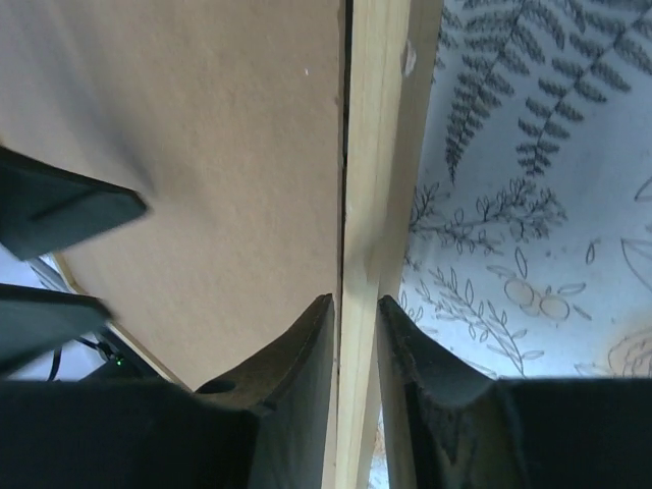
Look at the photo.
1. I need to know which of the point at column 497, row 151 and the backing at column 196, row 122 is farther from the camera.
the backing at column 196, row 122
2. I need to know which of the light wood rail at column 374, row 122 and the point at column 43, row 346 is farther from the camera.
the point at column 43, row 346
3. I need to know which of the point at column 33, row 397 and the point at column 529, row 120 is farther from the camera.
the point at column 529, row 120
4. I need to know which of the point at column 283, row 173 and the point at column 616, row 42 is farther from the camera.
the point at column 283, row 173
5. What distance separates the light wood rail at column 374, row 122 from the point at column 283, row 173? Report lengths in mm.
roughly 50 millimetres
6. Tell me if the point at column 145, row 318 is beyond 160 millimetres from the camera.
yes
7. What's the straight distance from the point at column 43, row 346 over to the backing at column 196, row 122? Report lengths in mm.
roughly 101 millimetres
